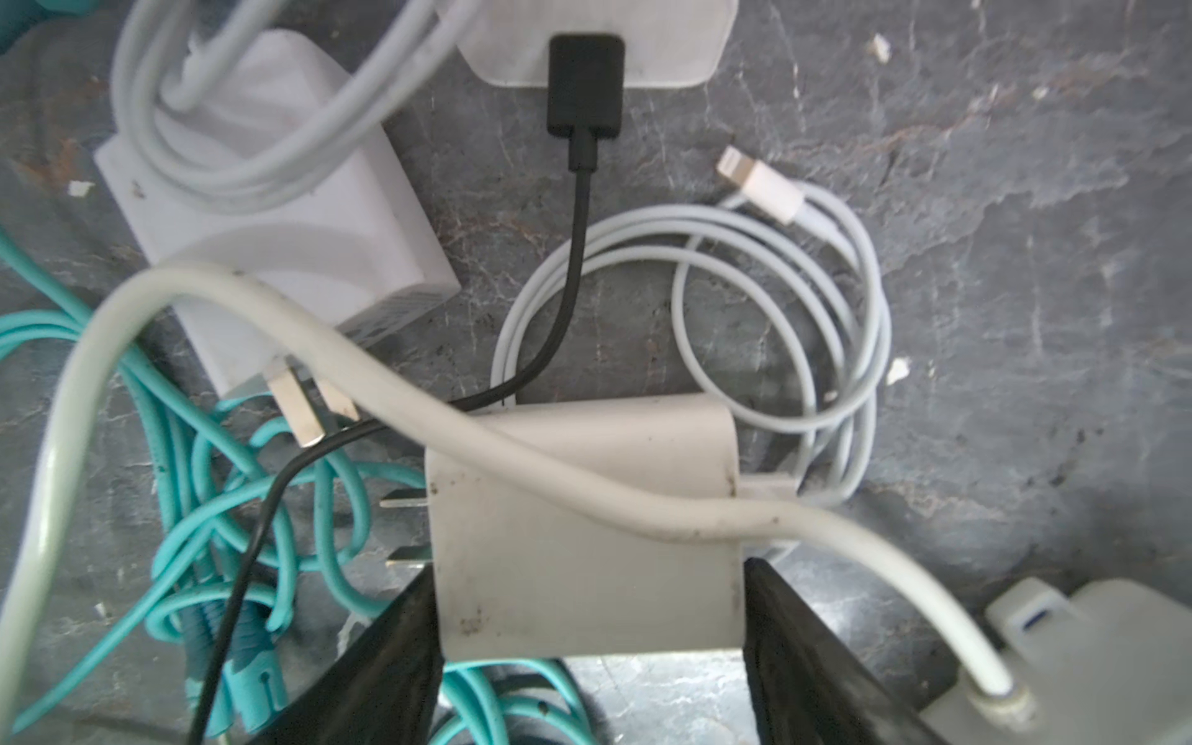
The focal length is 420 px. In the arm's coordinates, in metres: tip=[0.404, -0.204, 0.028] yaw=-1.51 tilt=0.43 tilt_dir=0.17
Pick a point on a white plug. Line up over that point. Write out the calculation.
White plug: pixel (566, 613)
Going straight down, the gripper lands at: (596, 591)
Gap right in the image ≈ -0.004 m
Gap up in the image ≈ 0.008 m (measured in the arm's xy plane; from this camera angle, the point appears below the landing spot)
Image right, in the arm's axes = (cos(yaw), sin(yaw)) = (cos(-1.51), sin(-1.51)) = (0.061, -0.998)
Image up, in the arm's axes = (-sin(yaw), cos(yaw)) = (0.998, 0.061)
Move = gap right * image right + gap up * image up = -0.004 * (0.061, -0.998) + 0.008 * (0.998, 0.061) = (0.008, 0.004) m
New position = tip + move = (0.404, -0.204) + (0.008, 0.004) = (0.412, -0.200) m
Distance to move = sqrt(0.008^2 + 0.004^2) = 0.009 m
Lined up to begin with (within 0.02 m)? 0.009 < 0.02, so yes
